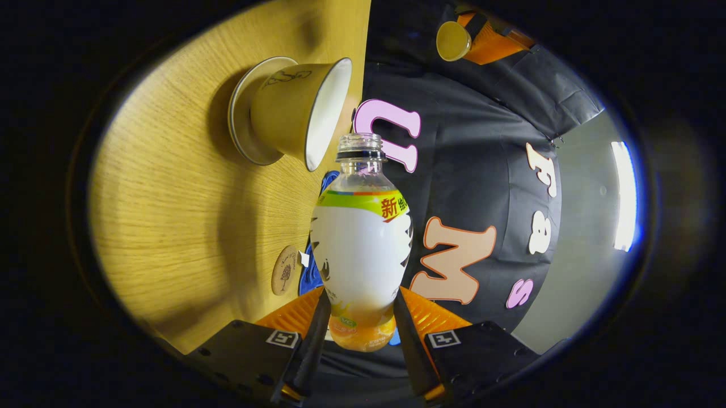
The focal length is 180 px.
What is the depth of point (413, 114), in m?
0.611
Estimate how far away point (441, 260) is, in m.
0.573
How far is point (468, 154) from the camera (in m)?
0.610
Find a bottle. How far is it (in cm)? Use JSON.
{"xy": [361, 228], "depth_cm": 8.0}
